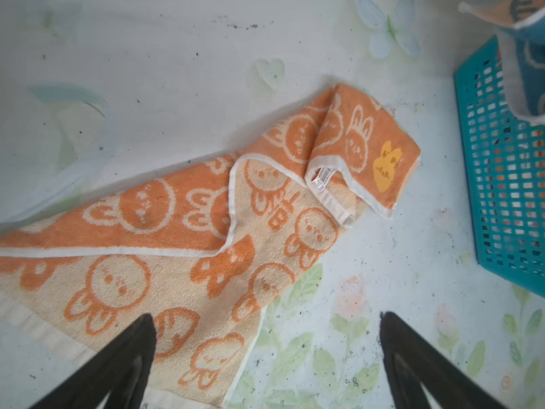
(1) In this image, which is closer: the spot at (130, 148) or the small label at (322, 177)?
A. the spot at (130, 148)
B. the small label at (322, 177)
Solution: A
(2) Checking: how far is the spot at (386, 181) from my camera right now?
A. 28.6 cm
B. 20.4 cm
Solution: A
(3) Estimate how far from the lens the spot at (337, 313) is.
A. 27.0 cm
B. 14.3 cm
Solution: A
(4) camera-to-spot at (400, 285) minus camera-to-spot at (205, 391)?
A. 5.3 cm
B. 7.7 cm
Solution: B
